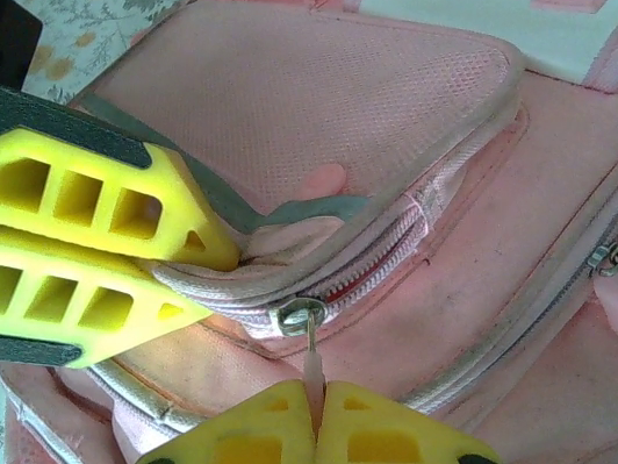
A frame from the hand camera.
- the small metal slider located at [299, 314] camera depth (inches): 4
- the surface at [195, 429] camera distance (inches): 3
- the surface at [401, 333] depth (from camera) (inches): 5
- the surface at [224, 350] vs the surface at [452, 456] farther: surface at [224, 350]
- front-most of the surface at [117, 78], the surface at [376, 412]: surface at [376, 412]
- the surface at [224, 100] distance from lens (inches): 7
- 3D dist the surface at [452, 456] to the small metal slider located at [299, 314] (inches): 2
